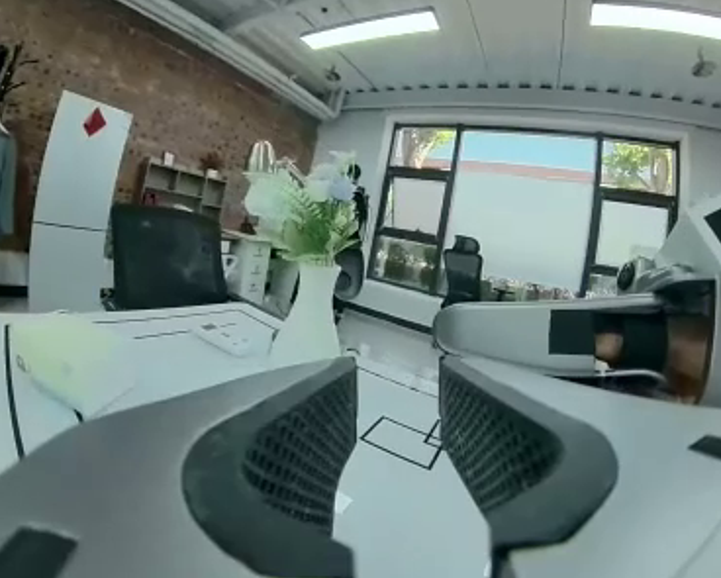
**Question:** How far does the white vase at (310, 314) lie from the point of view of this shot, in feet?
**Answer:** 1.3 feet.

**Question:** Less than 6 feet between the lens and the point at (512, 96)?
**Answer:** No.

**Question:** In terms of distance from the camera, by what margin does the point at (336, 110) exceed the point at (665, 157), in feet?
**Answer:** 4.8 feet.

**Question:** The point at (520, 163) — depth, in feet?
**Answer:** 9.2 feet.

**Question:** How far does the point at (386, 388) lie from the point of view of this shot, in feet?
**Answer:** 1.7 feet.

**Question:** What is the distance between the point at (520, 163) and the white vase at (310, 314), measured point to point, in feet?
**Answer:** 11.0 feet.

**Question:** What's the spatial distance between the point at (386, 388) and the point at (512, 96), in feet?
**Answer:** 10.9 feet.

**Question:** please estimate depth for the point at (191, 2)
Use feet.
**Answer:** 6.0 feet.

